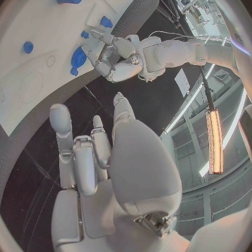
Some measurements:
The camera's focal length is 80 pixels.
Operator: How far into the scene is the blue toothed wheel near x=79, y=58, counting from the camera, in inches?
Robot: 7.0 inches.
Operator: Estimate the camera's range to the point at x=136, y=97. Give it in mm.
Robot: 977 millimetres.
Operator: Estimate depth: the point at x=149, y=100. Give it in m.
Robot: 1.009 metres.
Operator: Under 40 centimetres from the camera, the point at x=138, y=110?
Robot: No.
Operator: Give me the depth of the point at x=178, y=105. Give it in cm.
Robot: 107.3 centimetres.
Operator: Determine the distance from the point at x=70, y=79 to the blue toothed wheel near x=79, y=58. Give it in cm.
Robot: 8.3 centimetres.
